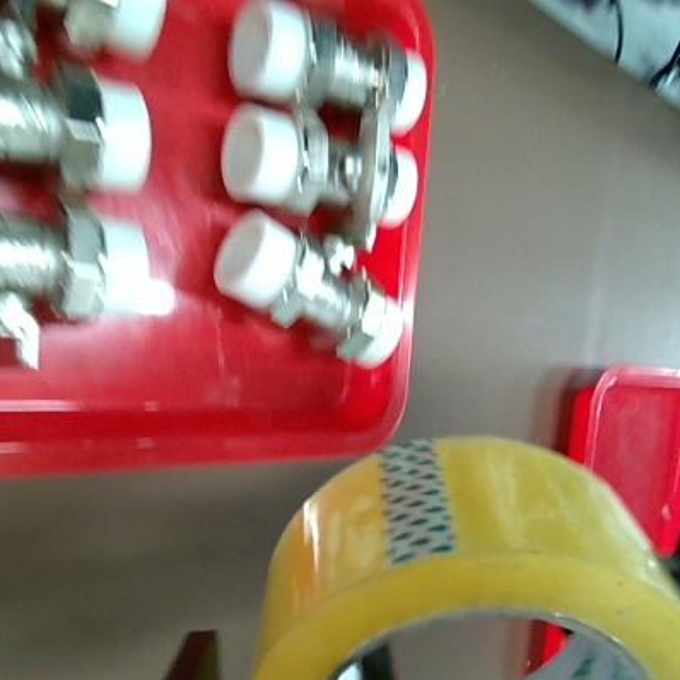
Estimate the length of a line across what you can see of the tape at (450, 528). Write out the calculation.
Physical span ~ 8.2 cm
Opposite edges: (259, 652), (667, 574)
Span in pixels = sqrt((667 - 259)**2 + (652 - 574)**2) = 415 px
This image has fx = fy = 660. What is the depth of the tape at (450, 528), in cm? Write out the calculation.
Depth = focal length * physical span / span in pixels = 660 * 8.2 / 415 = 13.0 cm
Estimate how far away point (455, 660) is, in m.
0.533
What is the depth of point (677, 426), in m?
0.740
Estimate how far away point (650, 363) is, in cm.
67.7
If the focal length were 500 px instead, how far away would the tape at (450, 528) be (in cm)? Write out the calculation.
Depth = focal length * physical span / span in pixels = 500 * 8.2 / 415 = 9.9 cm
